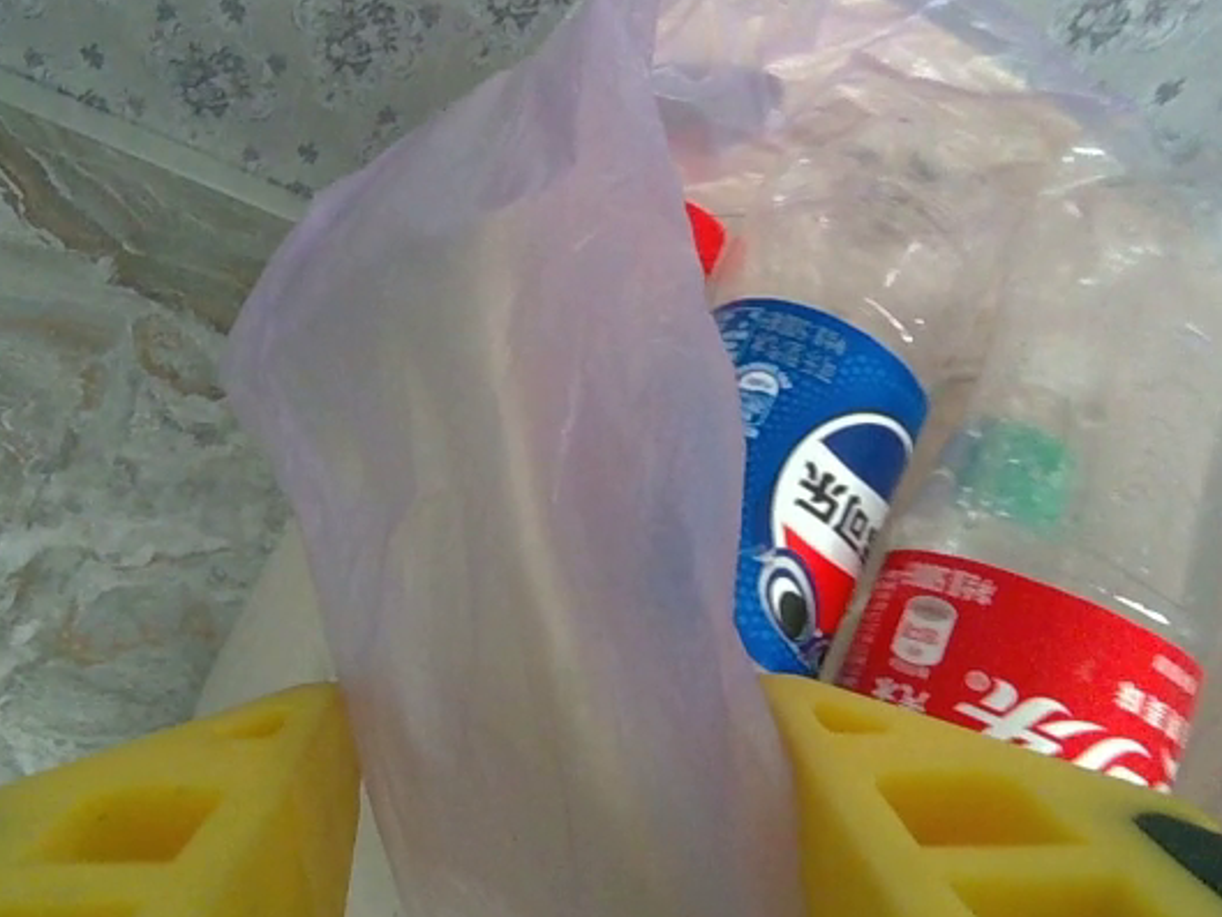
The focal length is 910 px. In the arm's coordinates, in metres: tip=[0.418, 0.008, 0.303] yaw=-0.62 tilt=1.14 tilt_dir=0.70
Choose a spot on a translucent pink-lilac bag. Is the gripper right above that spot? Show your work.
Translucent pink-lilac bag: pixel (520, 414)
Spot straight below the gripper: (543, 730)
Offset right in the image ≈ -0.012 m
Offset up in the image ≈ 0.024 m
Image right, in the arm's axes = (cos(yaw), sin(yaw)) = (cos(-0.62), sin(-0.62)) = (0.814, -0.581)
Image up, in the arm's axes = (-sin(yaw), cos(yaw)) = (0.581, 0.814)
Move = offset right × image right + offset up × image up = -0.012 × (0.814, -0.581) + 0.024 × (0.581, 0.814) = (0.004, 0.027) m
Target = tip + move = (0.418, 0.008) + (0.004, 0.027) = (0.422, 0.035) m
Length of the move = √(0.004² + 0.027²) = 0.027 m
Lined up (within 0.02 m)? 0.027 ≥ 0.02, so no
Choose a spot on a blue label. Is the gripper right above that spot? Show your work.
Blue label: pixel (832, 504)
Spot straight below the gripper: (543, 730)
Offset right in the image ≈ 0.088 m
Offset up in the image ≈ 0.066 m
Image right, in the arm's axes = (cos(yaw), sin(yaw)) = (cos(-0.62), sin(-0.62)) = (0.814, -0.581)
Image up, in the arm's axes = (-sin(yaw), cos(yaw)) = (0.581, 0.814)
Move = offset right × image right + offset up × image up = 0.088 × (0.814, -0.581) + 0.066 × (0.581, 0.814) = (0.110, 0.003) m
Target = tip + move = (0.418, 0.008) + (0.110, 0.003) = (0.528, 0.011) m
Length of the move = √(0.110² + 0.003²) = 0.110 m
Lined up (within 0.02 m)? 0.110 ≥ 0.02, so no
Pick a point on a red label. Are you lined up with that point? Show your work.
Red label: pixel (1029, 668)
Spot straight below the gripper: (543, 730)
Offset right in the image ≈ 0.110 m
Offset up in the image ≈ 0.029 m
Image right, in the arm's axes = (cos(yaw), sin(yaw)) = (cos(-0.62), sin(-0.62)) = (0.814, -0.581)
Image up, in the arm's axes = (-sin(yaw), cos(yaw)) = (0.581, 0.814)
Move = offset right × image right + offset up × image up = 0.110 × (0.814, -0.581) + 0.029 × (0.581, 0.814) = (0.106, -0.040) m
Target = tip + move = (0.418, 0.008) + (0.106, -0.040) = (0.524, -0.032) m
Length of the move = √(0.106² + (-0.040)²) = 0.113 m
Lined up (within 0.02 m)? 0.113 ≥ 0.02, so no
